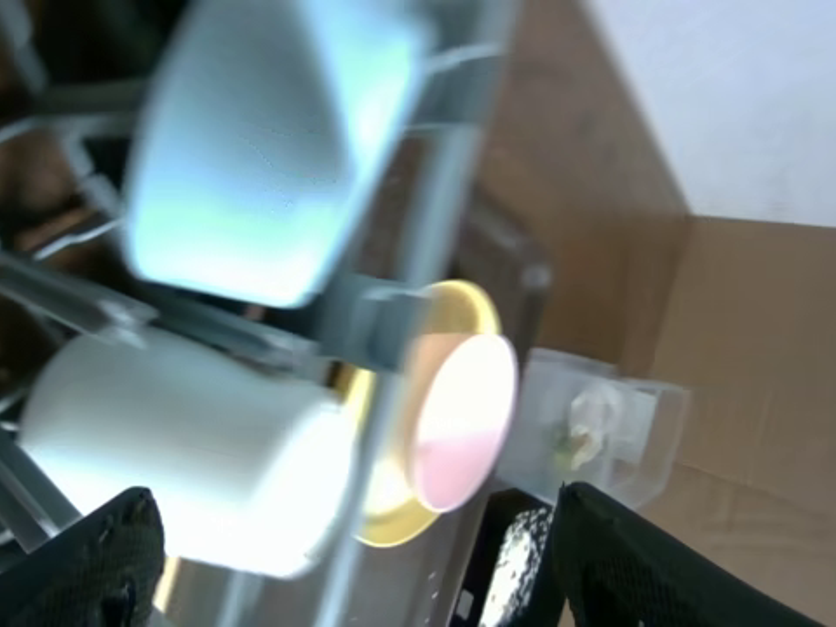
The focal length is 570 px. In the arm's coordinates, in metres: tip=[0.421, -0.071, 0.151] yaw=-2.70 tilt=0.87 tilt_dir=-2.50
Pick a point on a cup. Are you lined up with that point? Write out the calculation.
Cup: at (161, 417)
Spot straight below the gripper: (8, 321)
Error right in the image: about 0.016 m
Error up in the image: about -0.018 m
Image right, in the arm's axes = (cos(yaw), sin(yaw)) = (cos(-2.70), sin(-2.70)) = (-0.904, -0.427)
Image up, in the arm's axes = (-sin(yaw), cos(yaw)) = (0.427, -0.904)
Move = error right * image right + error up * image up = 0.016 * (-0.904, -0.427) + (-0.018) * (0.427, -0.904) = (-0.022, 0.009) m
Goal = tip + move = (0.421, -0.071) + (-0.022, 0.009) = (0.399, -0.062) m
Length of the move = sqrt((-0.022)^2 + 0.009^2) = 0.024 m
Lined up (within 0.02 m)? 0.024 >= 0.02, so no
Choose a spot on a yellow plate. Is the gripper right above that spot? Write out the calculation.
Yellow plate: at (462, 310)
Spot straight below the gripper: (8, 321)
Error right in the image: about 0.287 m
Error up in the image: about -0.058 m
Image right, in the arm's axes = (cos(yaw), sin(yaw)) = (cos(-2.70), sin(-2.70)) = (-0.904, -0.427)
Image up, in the arm's axes = (-sin(yaw), cos(yaw)) = (0.427, -0.904)
Move = error right * image right + error up * image up = 0.287 * (-0.904, -0.427) + (-0.058) * (0.427, -0.904) = (-0.284, -0.070) m
Goal = tip + move = (0.421, -0.071) + (-0.284, -0.070) = (0.137, -0.141) m
Length of the move = sqrt((-0.284)^2 + (-0.070)^2) = 0.292 m
Lined up (within 0.02 m)? 0.292 >= 0.02, so no
